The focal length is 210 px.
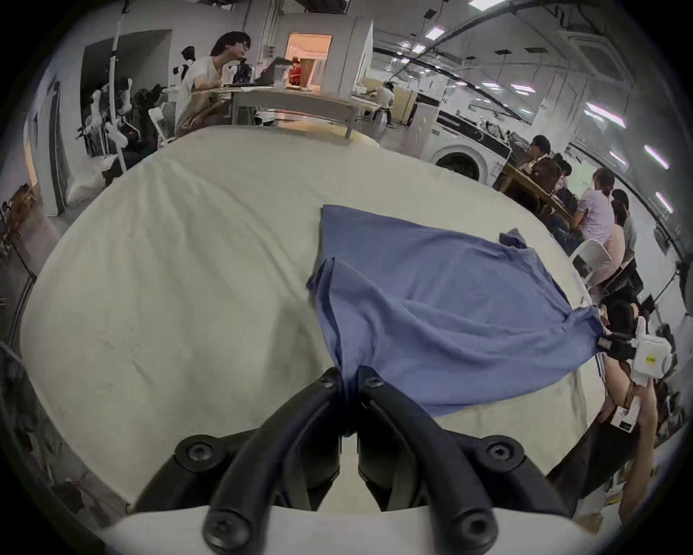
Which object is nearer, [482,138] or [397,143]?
[482,138]

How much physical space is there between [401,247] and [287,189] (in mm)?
245

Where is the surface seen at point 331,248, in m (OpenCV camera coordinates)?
(-0.021, -0.040, 0.278)

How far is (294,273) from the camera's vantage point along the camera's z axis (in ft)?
0.82

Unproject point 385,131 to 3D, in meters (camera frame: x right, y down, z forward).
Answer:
(0.935, -3.538, 4.110)

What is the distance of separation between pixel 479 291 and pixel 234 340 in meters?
0.34

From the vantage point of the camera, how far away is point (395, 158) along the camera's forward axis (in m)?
0.72

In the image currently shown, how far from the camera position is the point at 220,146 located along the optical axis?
47.8 centimetres

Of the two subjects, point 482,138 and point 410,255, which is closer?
point 410,255

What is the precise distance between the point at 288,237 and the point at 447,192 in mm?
556

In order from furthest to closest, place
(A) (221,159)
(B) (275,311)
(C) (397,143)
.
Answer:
(C) (397,143), (A) (221,159), (B) (275,311)

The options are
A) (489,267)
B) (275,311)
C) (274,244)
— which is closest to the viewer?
(275,311)

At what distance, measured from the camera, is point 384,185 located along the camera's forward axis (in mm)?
485

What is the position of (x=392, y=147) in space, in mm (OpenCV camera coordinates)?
(808, -2333, 3151)

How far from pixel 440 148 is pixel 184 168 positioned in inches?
50.64

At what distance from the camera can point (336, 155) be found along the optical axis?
57.3 centimetres

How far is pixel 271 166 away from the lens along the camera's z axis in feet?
1.40

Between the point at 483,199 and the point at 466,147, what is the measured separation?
589 millimetres

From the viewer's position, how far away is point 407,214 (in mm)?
409

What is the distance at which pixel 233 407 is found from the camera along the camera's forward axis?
0.15m

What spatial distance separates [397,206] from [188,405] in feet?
1.57

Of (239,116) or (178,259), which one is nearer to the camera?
(178,259)

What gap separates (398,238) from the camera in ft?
1.03
